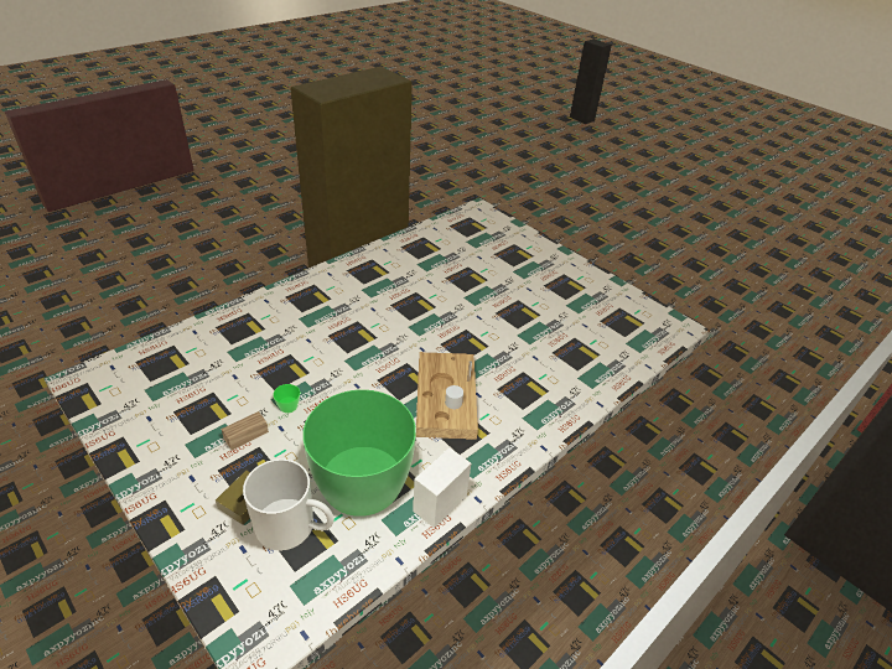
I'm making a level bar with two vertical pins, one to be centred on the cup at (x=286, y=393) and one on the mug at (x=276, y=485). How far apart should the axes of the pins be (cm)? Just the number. 24
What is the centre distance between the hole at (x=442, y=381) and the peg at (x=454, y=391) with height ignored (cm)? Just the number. 6
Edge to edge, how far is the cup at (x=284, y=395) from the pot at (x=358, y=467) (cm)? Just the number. 12
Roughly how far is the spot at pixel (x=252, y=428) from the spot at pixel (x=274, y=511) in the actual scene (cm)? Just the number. 16
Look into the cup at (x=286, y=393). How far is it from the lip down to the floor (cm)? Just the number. 3
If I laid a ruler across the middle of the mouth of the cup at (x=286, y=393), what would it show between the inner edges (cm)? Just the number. 5
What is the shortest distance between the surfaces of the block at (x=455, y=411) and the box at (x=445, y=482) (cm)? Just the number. 9
